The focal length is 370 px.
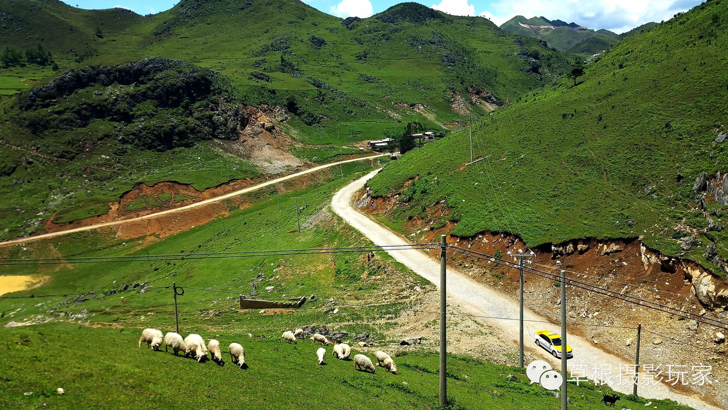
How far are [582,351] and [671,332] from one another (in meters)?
6.62

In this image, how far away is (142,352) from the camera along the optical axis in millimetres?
18973

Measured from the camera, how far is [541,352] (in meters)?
30.1

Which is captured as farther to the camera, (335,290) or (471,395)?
(335,290)

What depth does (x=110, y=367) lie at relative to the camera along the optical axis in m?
15.7

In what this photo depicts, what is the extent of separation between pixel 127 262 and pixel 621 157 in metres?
84.6

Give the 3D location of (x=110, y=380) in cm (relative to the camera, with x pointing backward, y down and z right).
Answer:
(-1476, 692, -1001)

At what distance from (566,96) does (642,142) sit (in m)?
24.0

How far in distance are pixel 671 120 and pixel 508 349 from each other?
3822 centimetres

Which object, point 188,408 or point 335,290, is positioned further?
point 335,290

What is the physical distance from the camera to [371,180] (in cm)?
7954

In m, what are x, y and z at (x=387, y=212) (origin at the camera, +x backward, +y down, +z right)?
(-63.86, 1.29, 4.08)

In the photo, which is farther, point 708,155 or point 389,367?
point 708,155

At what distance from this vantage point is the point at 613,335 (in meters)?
31.1

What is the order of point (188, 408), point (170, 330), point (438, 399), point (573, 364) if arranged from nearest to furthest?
point (188, 408) < point (438, 399) < point (573, 364) < point (170, 330)

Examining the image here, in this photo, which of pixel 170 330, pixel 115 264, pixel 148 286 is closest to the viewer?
pixel 170 330

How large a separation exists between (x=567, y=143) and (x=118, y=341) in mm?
57379

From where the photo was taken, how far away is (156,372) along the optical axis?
1652 cm

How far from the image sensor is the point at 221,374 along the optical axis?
18.0 meters

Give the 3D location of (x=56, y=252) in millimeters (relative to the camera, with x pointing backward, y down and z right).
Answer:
(-73486, 9408, -60476)

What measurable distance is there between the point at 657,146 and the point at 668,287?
2082 centimetres

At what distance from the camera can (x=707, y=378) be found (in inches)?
1029

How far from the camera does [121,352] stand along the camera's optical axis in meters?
18.1
